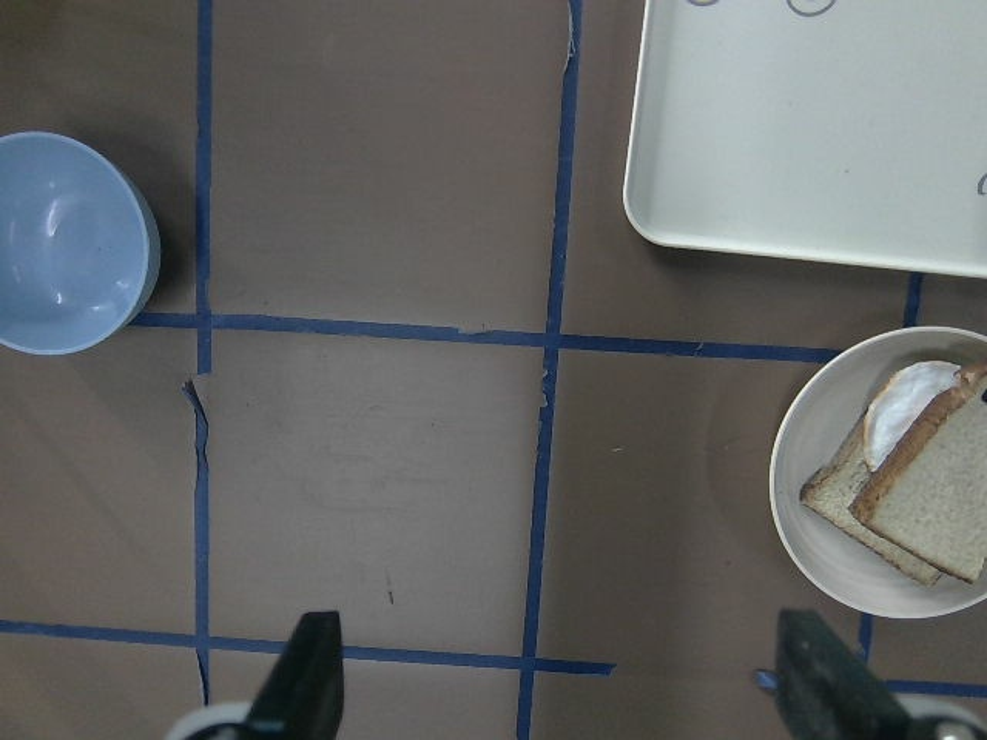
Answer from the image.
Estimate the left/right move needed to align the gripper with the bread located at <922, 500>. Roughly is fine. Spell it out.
Two hundred fifty-six millimetres right
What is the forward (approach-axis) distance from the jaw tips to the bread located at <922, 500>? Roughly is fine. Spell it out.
Two hundred ninety-one millimetres
